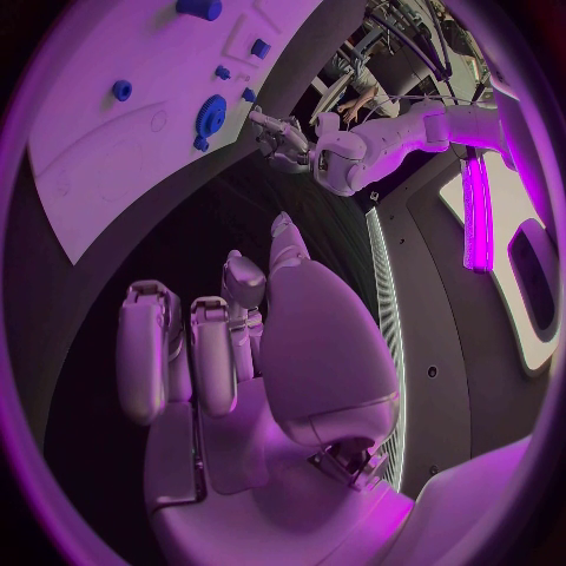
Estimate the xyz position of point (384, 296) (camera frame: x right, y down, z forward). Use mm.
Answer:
(1153, 117, 1494)

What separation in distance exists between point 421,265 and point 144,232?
2.016 meters

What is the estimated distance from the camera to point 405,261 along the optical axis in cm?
146.7

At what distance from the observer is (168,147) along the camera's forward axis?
0.513 feet

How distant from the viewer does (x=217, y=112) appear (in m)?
0.174

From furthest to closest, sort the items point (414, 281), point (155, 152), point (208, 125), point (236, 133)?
point (414, 281), point (236, 133), point (208, 125), point (155, 152)

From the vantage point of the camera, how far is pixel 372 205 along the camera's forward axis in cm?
232.7

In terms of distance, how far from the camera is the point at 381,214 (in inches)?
87.09

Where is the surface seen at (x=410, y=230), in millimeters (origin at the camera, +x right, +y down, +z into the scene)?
(1674, -533, 1556)

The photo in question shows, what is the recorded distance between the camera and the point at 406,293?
4.233 ft

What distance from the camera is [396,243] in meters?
1.681

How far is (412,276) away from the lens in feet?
4.281

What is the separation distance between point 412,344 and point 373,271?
3.107ft

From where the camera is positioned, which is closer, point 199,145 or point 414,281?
point 199,145

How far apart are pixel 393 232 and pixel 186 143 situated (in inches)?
94.45

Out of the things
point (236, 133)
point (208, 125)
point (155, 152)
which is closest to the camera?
point (155, 152)

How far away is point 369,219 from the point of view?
2347 millimetres

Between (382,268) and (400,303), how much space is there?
52.0 centimetres

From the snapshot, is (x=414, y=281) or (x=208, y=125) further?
(x=414, y=281)

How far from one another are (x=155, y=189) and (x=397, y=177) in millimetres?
3275

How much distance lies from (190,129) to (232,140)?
181mm

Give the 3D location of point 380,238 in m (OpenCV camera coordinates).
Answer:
(1.467, -0.513, 1.984)
